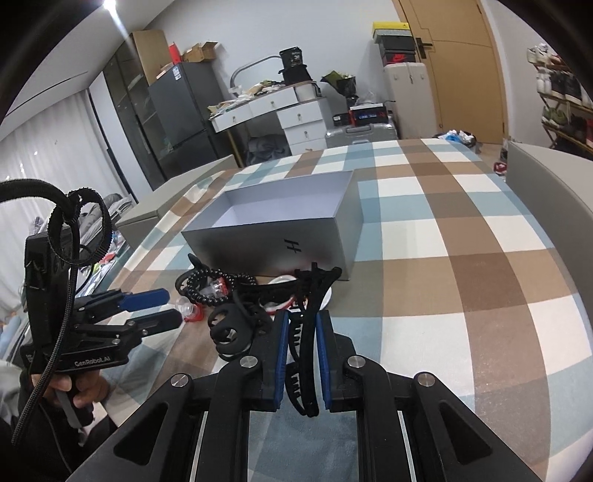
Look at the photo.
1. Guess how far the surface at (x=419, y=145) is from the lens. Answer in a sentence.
The camera sees the surface at (x=419, y=145) at a depth of 430 mm.
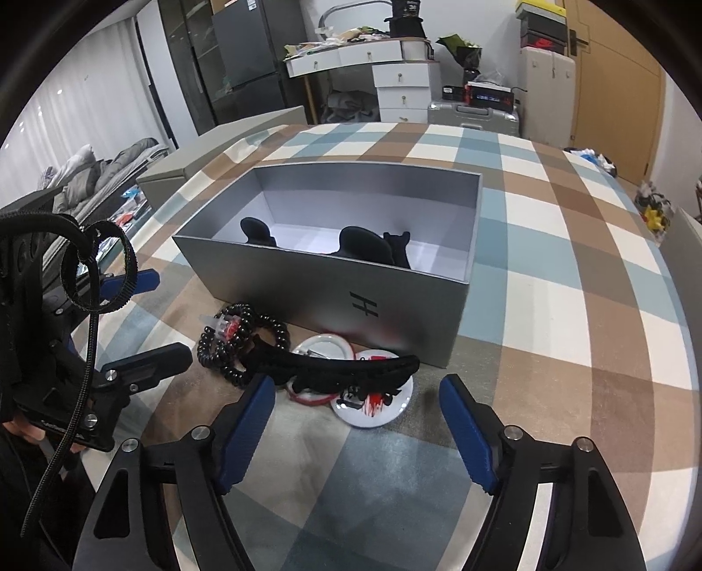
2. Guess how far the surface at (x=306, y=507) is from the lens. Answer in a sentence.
The camera sees the surface at (x=306, y=507) at a depth of 99 mm.
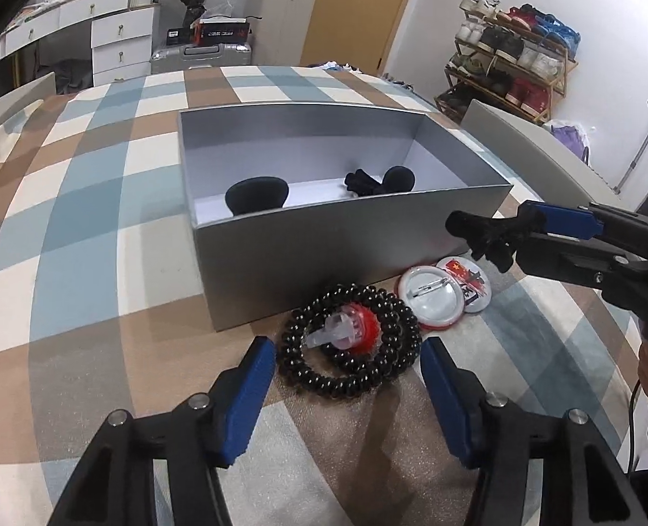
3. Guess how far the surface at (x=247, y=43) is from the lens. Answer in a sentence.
The camera sees the surface at (x=247, y=43) at a depth of 1081 mm.
